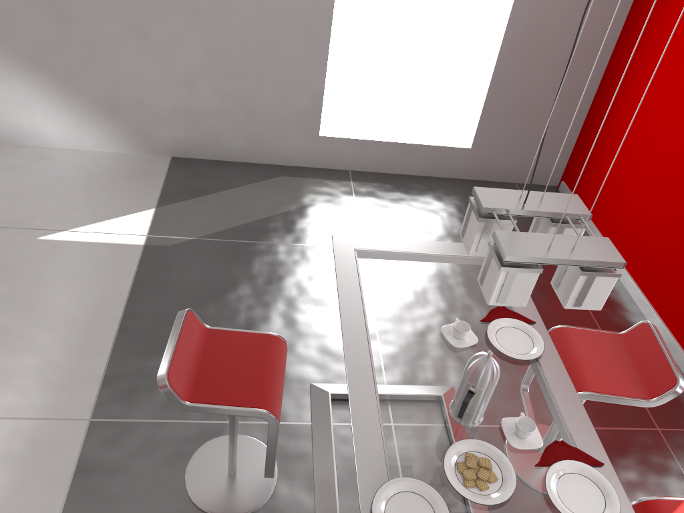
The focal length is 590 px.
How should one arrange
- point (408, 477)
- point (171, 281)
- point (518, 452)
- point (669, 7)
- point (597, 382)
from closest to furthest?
point (408, 477) < point (518, 452) < point (597, 382) < point (171, 281) < point (669, 7)

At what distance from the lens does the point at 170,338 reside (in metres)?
2.20

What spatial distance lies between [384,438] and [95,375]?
6.20ft

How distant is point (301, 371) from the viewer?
3260 mm

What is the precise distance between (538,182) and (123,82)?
3.57 metres

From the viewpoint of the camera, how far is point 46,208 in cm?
412

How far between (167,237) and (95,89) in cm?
141

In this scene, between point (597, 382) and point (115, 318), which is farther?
point (115, 318)

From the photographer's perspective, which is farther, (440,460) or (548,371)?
(548,371)

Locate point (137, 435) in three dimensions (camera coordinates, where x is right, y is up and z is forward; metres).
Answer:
(-0.97, -0.85, 2.82)

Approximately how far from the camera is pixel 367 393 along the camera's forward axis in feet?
6.29

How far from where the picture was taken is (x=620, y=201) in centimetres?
441

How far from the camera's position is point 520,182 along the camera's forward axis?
530 centimetres

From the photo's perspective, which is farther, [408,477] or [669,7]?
[669,7]

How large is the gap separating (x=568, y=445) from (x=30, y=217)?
3.66 m

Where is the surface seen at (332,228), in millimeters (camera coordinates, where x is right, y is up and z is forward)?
(-67, 204, 4370)

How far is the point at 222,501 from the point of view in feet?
8.52

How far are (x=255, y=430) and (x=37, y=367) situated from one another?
119cm

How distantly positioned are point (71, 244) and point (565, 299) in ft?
10.9

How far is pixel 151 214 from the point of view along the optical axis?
4.23 m

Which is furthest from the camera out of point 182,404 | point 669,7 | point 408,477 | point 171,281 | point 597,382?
point 669,7

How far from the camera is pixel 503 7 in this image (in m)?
4.51

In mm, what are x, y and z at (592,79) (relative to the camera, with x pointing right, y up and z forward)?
(2007, 1419, 4740)
